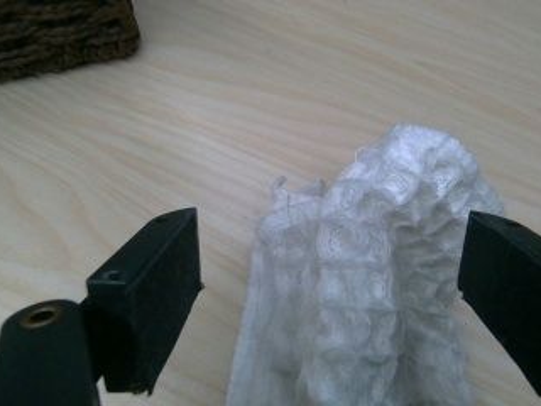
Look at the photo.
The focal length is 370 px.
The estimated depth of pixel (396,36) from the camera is 22.6 cm.
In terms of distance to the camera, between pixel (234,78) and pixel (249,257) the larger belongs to pixel (234,78).
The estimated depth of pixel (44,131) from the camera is 18.1 cm.
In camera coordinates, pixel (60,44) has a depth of 18.5 cm.
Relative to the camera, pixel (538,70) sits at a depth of 21.6 cm.
